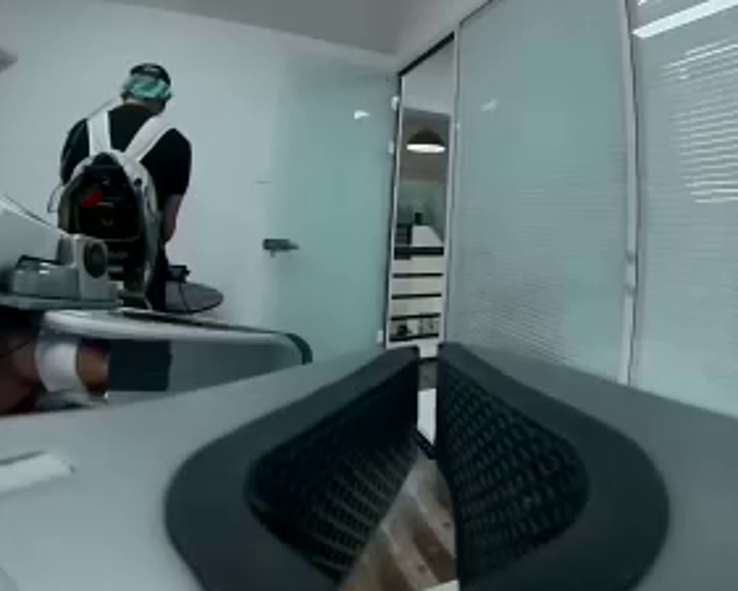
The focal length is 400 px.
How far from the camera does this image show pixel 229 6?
247.2 centimetres

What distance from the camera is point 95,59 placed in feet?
7.65

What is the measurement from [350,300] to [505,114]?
1.89m

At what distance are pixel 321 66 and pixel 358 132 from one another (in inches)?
23.66

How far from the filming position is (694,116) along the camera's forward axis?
79.8 cm

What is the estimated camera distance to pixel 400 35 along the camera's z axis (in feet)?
9.02

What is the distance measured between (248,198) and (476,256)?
1685mm

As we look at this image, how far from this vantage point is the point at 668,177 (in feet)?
3.02

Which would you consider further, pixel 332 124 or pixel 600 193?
pixel 332 124

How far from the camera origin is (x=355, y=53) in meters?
2.78

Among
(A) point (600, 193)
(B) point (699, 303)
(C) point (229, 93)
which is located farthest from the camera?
(C) point (229, 93)

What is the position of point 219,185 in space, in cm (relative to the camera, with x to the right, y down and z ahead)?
(-106.7, -72.0, 269.2)

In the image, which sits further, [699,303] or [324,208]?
[324,208]

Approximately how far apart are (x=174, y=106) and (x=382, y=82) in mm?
1606

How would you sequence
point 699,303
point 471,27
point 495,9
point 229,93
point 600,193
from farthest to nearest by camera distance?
point 229,93
point 471,27
point 495,9
point 600,193
point 699,303

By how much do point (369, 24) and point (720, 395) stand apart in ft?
10.92

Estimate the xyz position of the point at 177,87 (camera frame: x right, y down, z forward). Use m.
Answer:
(-1.440, -1.379, 2.504)

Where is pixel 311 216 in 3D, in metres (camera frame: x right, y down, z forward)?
(-0.428, -0.556, 2.884)

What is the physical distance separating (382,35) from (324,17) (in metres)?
0.52

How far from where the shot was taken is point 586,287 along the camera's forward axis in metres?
1.27

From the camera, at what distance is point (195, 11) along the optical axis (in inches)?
95.13

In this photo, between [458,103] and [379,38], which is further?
[379,38]

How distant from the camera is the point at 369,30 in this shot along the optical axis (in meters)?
2.79
